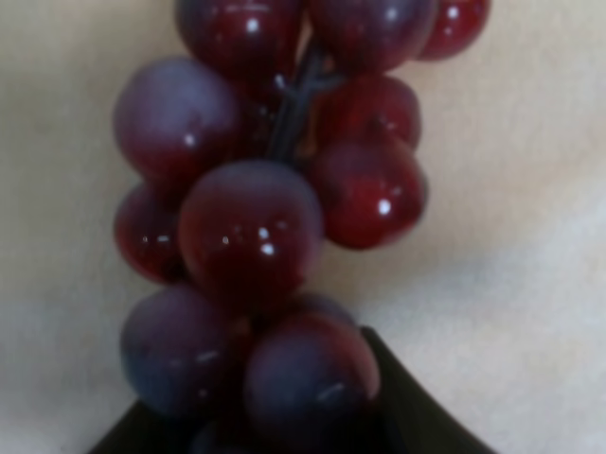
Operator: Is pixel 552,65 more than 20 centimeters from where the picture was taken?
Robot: no
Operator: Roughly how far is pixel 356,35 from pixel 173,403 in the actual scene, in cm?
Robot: Roughly 6.5 centimeters in a straight line.
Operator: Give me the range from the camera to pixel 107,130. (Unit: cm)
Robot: 11.1 centimeters, roughly.
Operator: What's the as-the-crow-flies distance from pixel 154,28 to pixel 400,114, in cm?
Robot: That's roughly 4.7 centimeters.
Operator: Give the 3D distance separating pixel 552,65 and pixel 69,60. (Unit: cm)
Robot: Looks like 9.0 centimeters.
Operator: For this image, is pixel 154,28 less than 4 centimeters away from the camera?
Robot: no
